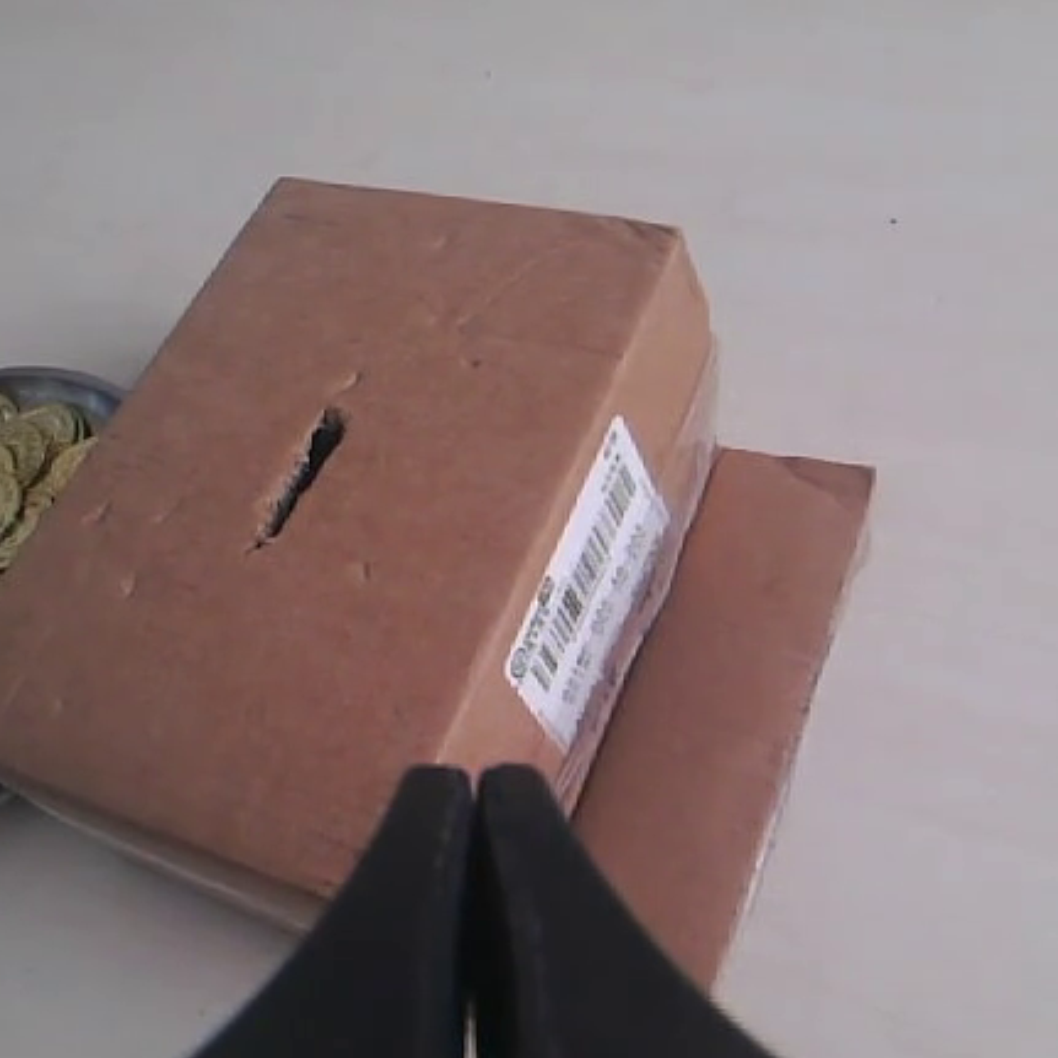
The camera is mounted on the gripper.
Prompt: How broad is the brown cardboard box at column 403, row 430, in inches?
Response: About 6 inches, judging by the image.

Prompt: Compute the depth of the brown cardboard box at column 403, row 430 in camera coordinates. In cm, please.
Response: It's about 31 centimeters away.

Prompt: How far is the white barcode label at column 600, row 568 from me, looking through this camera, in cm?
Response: Roughly 30 centimeters.

